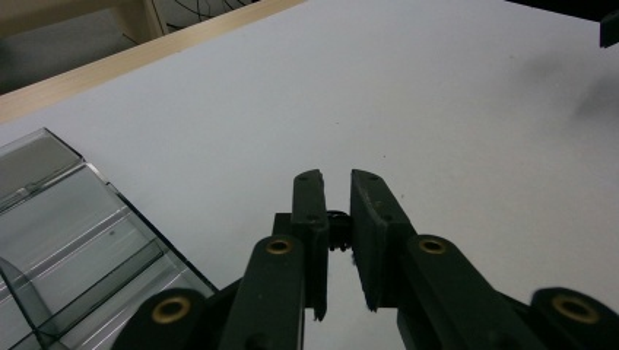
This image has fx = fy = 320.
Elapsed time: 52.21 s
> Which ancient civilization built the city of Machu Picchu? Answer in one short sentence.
Machu Picchu was built by the Inca.
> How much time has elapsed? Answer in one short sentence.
The elapsed time is 52.21 s.
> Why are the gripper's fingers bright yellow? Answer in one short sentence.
The gripper's fingers aren't bright yellow; they are black.
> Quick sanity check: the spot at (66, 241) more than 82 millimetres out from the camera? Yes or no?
yes
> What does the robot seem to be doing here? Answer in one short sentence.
It seems to be holding a small dark object between its gripper fingers above a table.
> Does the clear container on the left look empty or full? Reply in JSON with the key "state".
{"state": "empty"}
